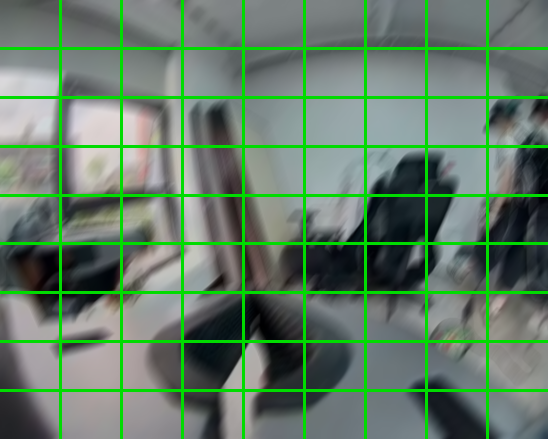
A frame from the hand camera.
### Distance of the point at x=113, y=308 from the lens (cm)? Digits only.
69

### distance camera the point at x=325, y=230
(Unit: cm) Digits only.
171

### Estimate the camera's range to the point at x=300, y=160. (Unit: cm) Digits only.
208

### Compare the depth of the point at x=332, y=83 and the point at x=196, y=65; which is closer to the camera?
point at x=196, y=65

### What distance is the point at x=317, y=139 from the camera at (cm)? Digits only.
196

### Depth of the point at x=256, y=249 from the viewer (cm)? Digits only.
152

